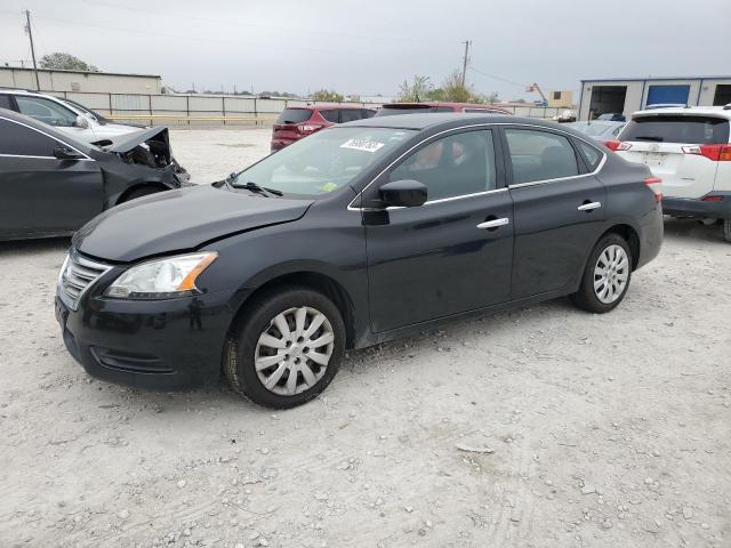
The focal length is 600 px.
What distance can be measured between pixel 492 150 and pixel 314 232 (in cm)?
160

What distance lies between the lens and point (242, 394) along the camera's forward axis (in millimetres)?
3336

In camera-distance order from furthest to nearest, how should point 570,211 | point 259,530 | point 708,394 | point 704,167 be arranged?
1. point 704,167
2. point 570,211
3. point 708,394
4. point 259,530

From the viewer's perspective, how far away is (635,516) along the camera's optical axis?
2678 mm

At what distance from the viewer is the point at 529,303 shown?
456 centimetres

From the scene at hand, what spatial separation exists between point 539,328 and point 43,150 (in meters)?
5.40

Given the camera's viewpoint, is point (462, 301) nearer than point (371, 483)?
No

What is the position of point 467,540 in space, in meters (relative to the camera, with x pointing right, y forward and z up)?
(0.43, 2.53, -1.12)

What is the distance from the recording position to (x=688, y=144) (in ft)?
25.4

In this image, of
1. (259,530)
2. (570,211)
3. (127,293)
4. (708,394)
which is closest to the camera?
(259,530)

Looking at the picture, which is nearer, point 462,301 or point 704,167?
point 462,301

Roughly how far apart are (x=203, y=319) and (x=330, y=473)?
1.00m

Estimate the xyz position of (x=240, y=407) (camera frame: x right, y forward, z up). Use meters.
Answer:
(-0.73, 3.49, -0.77)

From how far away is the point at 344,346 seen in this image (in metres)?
3.59

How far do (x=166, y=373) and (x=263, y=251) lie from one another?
803 mm

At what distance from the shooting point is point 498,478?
2922mm

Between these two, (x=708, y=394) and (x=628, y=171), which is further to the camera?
(x=628, y=171)

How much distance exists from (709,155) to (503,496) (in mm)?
6452

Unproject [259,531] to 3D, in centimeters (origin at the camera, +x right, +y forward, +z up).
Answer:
(-45, 255, -109)

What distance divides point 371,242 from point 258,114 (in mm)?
36937

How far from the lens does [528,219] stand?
4.32 m

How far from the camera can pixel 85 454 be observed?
302cm

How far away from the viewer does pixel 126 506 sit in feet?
8.78
